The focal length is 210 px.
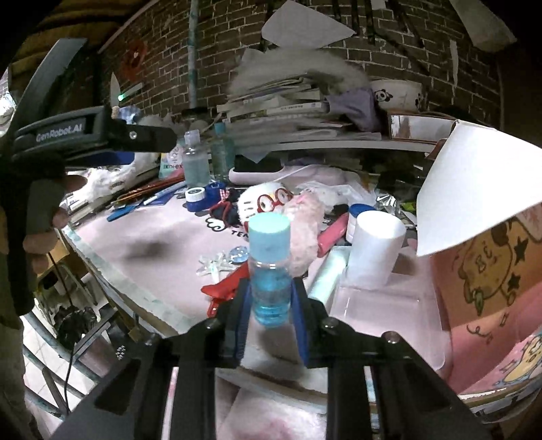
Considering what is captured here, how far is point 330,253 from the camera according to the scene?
0.597 ft

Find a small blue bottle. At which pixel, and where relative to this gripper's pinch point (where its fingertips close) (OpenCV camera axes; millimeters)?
(270,271), offset (-2, -16, -28)

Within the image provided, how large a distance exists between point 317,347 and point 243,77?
59.6cm

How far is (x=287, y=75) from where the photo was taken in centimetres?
40.7

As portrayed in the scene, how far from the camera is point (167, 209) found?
0.978 feet

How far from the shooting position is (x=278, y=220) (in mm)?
98

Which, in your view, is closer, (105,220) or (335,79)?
(105,220)

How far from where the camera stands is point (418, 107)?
26.7 cm

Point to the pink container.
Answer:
[491, 281]

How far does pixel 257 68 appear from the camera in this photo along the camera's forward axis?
1.403 feet

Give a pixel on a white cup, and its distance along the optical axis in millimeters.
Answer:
(374, 249), 130 millimeters

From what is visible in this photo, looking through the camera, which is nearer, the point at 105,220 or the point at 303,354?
the point at 303,354

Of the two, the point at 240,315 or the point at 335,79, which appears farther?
the point at 335,79

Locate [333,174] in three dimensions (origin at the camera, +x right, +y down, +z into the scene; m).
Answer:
(0.104, -0.092, 0.328)

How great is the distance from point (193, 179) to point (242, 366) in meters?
0.32

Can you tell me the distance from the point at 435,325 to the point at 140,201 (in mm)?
439

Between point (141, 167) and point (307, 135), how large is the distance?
0.32 metres

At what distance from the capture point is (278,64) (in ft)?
1.34

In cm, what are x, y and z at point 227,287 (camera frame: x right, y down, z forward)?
(-3.0, 4.0, 13.8)

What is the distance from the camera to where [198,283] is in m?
0.17
